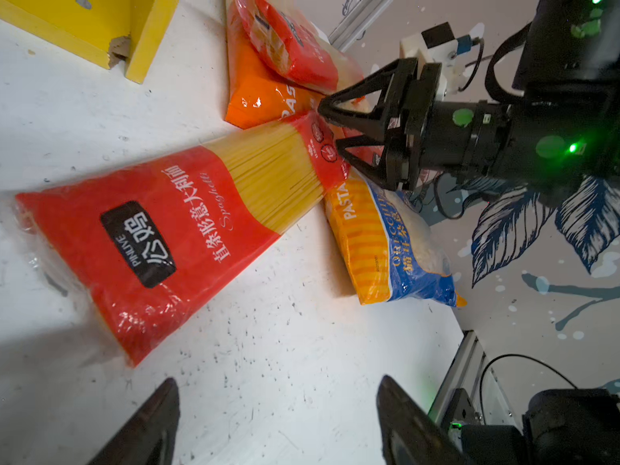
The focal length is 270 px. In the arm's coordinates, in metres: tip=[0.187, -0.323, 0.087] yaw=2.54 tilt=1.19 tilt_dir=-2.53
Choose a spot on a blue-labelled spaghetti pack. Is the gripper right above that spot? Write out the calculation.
Blue-labelled spaghetti pack: pixel (396, 262)
Spot straight below the gripper: (173, 403)
Gap right in the picture ≈ 0.205 m
Gap up in the picture ≈ 0.130 m
Picture right, in the arm's axes = (cos(yaw), sin(yaw)) = (cos(2.54), sin(2.54)) = (-0.824, 0.566)
Picture up, in the arm's axes = (-sin(yaw), cos(yaw)) = (-0.566, -0.824)
Move = gap right × picture right + gap up × picture up = 0.205 × (-0.824, 0.566) + 0.130 × (-0.566, -0.824) = (-0.242, 0.009) m
Goal = tip + move = (0.187, -0.323) + (-0.242, 0.009) = (-0.055, -0.314) m
Distance to move = √((-0.242)² + 0.009²) = 0.242 m
Lined up (within 0.02 m)? 0.242 ≥ 0.02, so no
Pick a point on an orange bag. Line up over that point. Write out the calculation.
Orange bag: pixel (266, 98)
Spot straight below the gripper: (173, 403)
Gap right in the picture ≈ 0.029 m
Gap up in the picture ≈ 0.253 m
Picture right, in the arm's axes = (cos(yaw), sin(yaw)) = (cos(2.54), sin(2.54)) = (-0.824, 0.566)
Picture up, in the arm's axes = (-sin(yaw), cos(yaw)) = (-0.566, -0.824)
Move = gap right × picture right + gap up × picture up = 0.029 × (-0.824, 0.566) + 0.253 × (-0.566, -0.824) = (-0.167, -0.192) m
Goal = tip + move = (0.187, -0.323) + (-0.167, -0.192) = (0.020, -0.515) m
Distance to move = √((-0.167)² + (-0.192)²) = 0.254 m
Lined up to begin with (within 0.02 m)? 0.254 ≥ 0.02, so no
